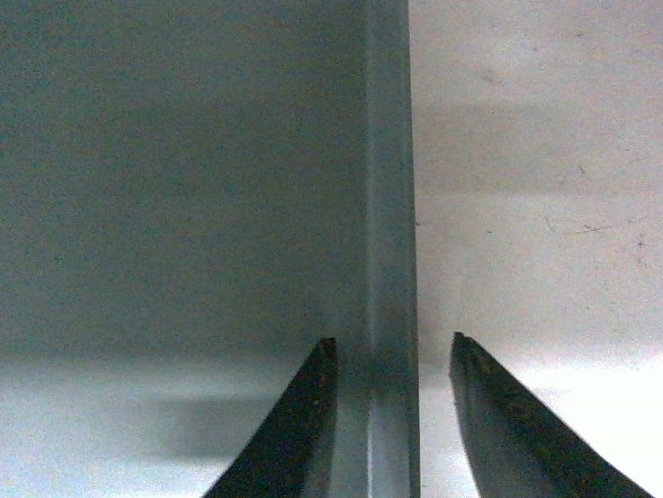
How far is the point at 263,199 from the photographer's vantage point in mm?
111

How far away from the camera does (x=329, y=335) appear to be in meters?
0.11

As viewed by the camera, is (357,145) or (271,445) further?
(357,145)

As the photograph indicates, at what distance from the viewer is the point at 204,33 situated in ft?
0.41

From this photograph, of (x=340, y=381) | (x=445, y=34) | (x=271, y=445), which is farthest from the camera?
(x=445, y=34)

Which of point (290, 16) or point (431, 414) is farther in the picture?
point (290, 16)

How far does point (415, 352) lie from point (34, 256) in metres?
0.10

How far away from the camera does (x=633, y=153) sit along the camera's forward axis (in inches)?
4.47

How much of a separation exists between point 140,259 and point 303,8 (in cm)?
7.9

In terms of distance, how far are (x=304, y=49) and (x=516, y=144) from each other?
6.1cm

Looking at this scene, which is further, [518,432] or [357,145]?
[357,145]

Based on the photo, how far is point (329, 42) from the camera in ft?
0.39

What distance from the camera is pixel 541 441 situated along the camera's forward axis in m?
0.07

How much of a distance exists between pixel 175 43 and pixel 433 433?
12.0cm

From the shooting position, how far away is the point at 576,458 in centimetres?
6.5

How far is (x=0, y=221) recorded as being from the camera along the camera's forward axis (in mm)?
116

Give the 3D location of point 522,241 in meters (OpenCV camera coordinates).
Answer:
(0.047, -0.002, 0.110)

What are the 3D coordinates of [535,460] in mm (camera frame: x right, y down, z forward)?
(30, 32, 65)

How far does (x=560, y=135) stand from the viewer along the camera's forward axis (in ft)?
0.38

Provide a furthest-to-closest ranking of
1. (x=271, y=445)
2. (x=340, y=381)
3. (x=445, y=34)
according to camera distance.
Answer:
(x=445, y=34)
(x=340, y=381)
(x=271, y=445)

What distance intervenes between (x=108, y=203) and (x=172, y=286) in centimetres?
2.8

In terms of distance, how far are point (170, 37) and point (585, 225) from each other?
0.395 feet

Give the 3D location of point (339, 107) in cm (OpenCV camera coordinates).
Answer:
(0.2, -3.6, 11.6)
